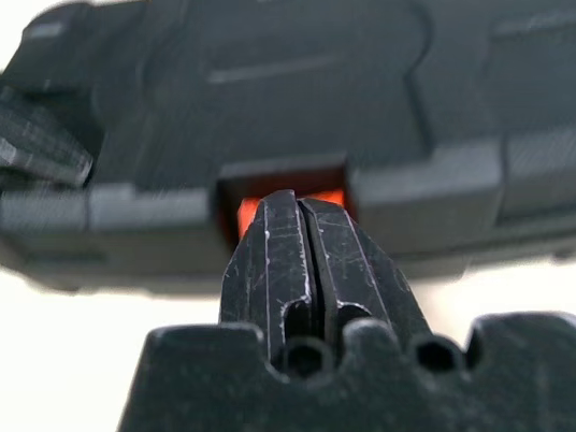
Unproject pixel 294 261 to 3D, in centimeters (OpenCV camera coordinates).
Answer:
(0.1, 0.8, 7.2)

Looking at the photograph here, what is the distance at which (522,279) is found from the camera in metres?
0.149

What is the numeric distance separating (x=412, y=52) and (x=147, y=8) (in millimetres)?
116

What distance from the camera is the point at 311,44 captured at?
0.148 metres

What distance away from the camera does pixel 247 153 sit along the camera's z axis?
0.403 feet

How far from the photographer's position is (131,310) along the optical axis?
0.162m

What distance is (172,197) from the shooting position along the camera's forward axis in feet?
0.393

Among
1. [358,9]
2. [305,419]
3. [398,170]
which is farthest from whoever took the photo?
[358,9]

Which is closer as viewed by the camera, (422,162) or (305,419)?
(305,419)

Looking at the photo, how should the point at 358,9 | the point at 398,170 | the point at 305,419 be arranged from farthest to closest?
the point at 358,9
the point at 398,170
the point at 305,419

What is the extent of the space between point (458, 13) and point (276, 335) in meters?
0.134

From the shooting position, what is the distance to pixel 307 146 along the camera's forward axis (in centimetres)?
12.1

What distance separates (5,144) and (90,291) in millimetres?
75

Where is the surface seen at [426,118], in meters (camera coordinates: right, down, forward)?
(0.039, -0.027, 0.120)

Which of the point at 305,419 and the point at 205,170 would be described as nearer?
the point at 305,419

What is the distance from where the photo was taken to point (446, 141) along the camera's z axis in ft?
0.375

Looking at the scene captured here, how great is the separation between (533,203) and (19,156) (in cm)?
14.5

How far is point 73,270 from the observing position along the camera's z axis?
0.145 meters

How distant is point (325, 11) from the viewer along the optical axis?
15.9 cm

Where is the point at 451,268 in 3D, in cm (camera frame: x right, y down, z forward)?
(5.4, 1.7, 14.2)

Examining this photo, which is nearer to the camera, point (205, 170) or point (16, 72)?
point (205, 170)

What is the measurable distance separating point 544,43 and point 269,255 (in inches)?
4.54
